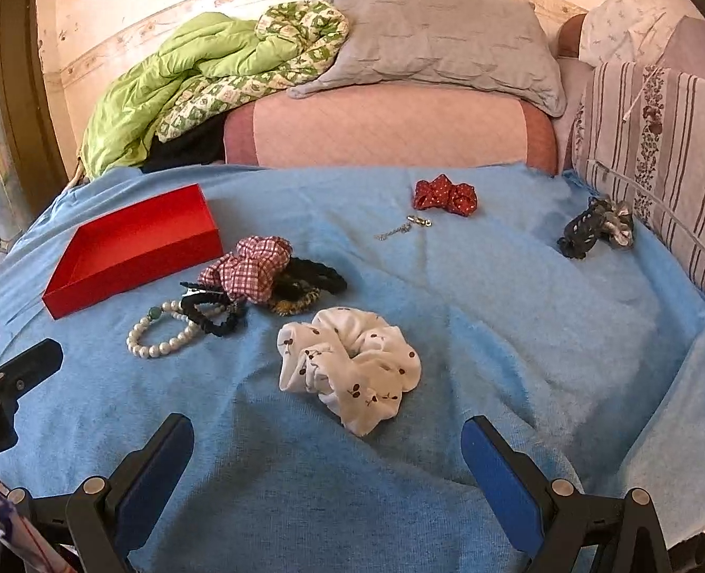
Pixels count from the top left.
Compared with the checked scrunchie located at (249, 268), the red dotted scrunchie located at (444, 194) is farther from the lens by 16.9cm.
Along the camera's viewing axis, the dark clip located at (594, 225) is 34.6cm out.
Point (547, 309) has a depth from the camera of 25.6cm.
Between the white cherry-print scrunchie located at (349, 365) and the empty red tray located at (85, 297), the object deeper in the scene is the empty red tray.
